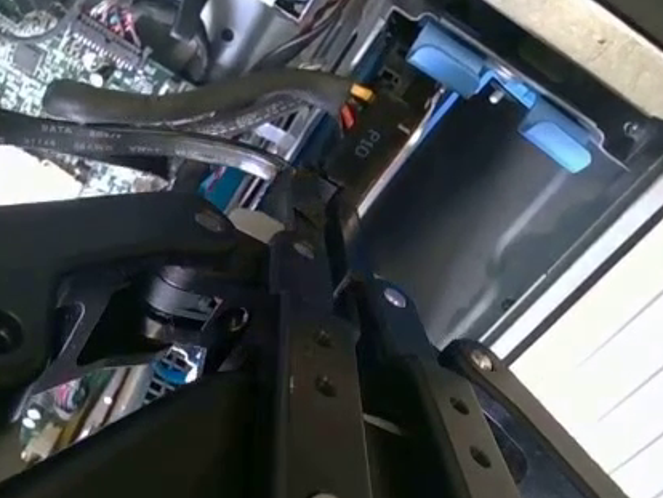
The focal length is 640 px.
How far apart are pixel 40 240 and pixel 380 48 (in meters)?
0.087

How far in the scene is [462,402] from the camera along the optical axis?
9.3cm

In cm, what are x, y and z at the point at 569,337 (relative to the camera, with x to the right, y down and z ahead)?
(13.3, 5.0, 36.6)

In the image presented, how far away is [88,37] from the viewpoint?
26.6 cm

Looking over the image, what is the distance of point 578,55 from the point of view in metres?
0.125

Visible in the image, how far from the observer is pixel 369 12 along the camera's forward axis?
0.166m

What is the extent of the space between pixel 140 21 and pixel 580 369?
0.992ft

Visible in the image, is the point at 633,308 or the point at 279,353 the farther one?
the point at 633,308

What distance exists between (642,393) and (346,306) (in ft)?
1.083

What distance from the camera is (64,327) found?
0.090m

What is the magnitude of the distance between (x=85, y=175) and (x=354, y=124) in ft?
0.649

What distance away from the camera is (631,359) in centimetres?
37.3

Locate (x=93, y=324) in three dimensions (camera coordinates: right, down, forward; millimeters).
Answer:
(-37, 12, 95)

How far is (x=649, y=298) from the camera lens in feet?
1.154

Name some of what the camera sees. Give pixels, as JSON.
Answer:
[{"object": "black wire", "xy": [100, 116]}]

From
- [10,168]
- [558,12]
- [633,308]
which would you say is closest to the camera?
[558,12]

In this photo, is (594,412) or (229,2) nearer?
(229,2)

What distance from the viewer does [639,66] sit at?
0.414 feet
